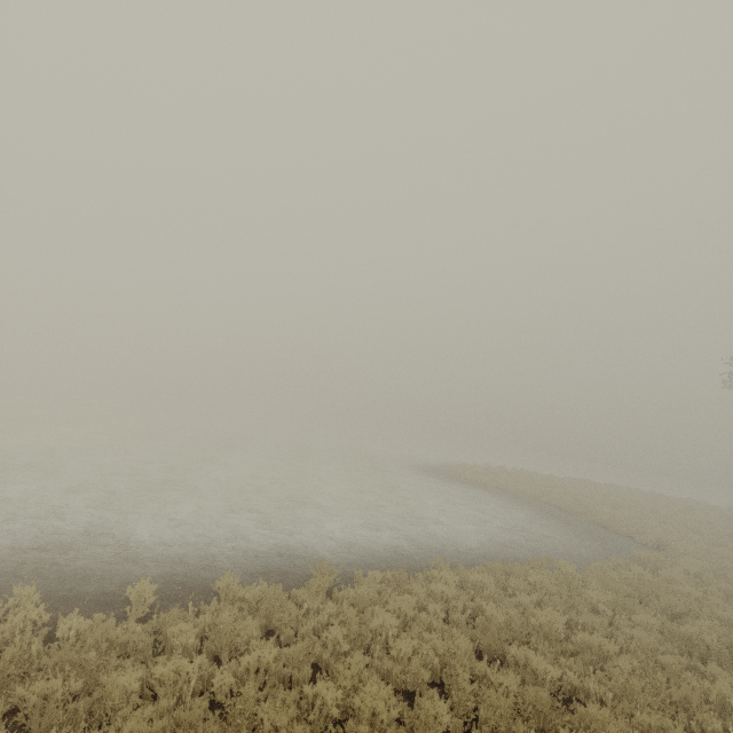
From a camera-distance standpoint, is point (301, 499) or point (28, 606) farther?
point (301, 499)

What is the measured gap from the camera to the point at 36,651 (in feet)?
16.7

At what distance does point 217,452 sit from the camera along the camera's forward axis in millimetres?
22344

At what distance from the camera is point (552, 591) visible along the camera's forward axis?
31.0 feet

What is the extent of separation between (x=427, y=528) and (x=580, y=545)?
6.77m

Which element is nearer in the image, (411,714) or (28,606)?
(411,714)

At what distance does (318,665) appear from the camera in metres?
6.14

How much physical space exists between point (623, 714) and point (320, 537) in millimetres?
8242

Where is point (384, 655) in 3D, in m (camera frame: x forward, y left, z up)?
(6.39, -0.31, -5.04)

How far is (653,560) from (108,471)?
2129 cm

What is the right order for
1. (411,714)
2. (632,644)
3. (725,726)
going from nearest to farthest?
(411,714), (725,726), (632,644)

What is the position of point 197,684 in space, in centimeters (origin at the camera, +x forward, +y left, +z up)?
(507, 234, -440)

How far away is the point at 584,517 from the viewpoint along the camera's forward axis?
2023 cm

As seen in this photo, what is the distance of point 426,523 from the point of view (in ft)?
49.6

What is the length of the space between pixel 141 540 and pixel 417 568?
7567 mm

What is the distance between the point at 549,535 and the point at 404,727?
1385 centimetres

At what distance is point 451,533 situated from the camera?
47.3ft

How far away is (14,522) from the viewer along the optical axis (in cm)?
950

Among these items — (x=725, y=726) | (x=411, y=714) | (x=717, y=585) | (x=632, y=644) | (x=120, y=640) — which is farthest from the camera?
(x=717, y=585)

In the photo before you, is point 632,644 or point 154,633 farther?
point 632,644
